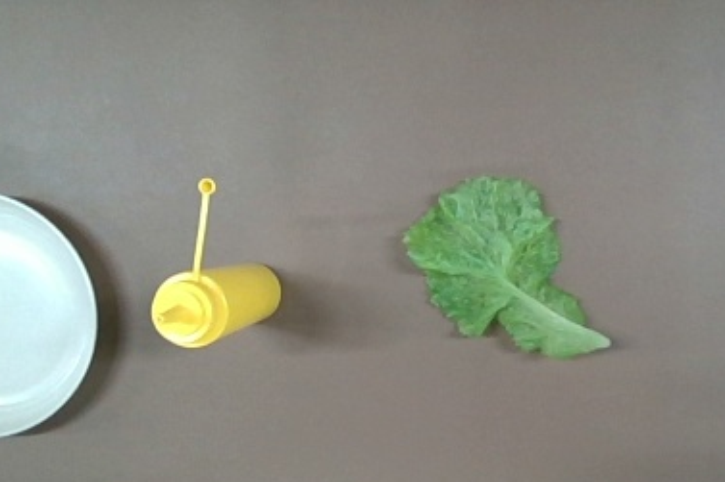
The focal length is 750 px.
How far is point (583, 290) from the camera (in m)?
0.594
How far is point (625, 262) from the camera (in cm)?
59.1
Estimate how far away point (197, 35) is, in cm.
58.4
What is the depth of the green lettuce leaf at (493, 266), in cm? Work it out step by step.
Physical size ≈ 14.1 cm
Edges: (457, 187), (533, 351)
Size in the image = √((533 − 457)² + (351 − 187)²) = 181 px
Distance from the camera = focal length × physical size / size in the image = 750 × 14.1 / 181 = 58.4 cm
